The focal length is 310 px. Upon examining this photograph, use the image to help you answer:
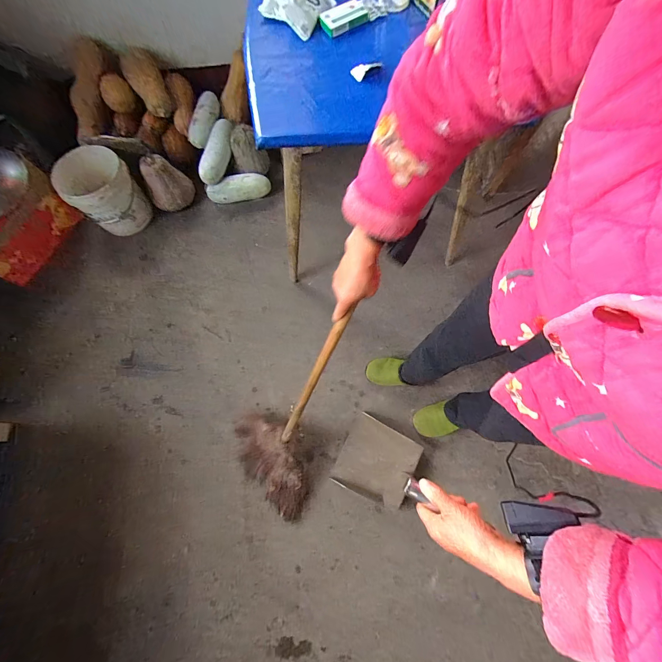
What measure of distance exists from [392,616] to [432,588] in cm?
15.9

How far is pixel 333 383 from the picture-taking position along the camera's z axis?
126.3cm

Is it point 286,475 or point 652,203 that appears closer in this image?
point 652,203

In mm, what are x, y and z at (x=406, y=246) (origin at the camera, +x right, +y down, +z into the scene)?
(109, -121, 446)

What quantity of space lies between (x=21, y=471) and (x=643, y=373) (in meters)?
1.722

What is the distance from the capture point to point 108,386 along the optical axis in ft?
4.227

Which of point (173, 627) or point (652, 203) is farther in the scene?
point (173, 627)

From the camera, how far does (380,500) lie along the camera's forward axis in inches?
43.34

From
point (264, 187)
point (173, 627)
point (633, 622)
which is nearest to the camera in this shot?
point (633, 622)

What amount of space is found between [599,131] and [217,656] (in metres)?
1.503

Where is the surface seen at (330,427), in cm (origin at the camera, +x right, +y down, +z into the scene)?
(-0.1, 37.2, 119.7)

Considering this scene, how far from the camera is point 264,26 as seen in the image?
3.041 ft

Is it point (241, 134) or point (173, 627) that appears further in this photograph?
point (241, 134)

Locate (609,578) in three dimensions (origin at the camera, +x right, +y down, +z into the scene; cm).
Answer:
(23.8, 21.2, 26.6)

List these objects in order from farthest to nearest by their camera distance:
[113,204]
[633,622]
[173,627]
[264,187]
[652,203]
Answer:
[264,187], [113,204], [173,627], [633,622], [652,203]

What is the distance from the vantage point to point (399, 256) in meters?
0.457

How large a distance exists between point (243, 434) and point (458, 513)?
0.970 metres

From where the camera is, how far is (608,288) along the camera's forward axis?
199 millimetres

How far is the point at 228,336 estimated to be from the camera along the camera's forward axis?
1.354 metres

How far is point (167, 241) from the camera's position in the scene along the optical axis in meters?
1.534

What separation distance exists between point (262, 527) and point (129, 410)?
0.699m

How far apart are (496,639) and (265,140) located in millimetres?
1600

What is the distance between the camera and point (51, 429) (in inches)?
48.44
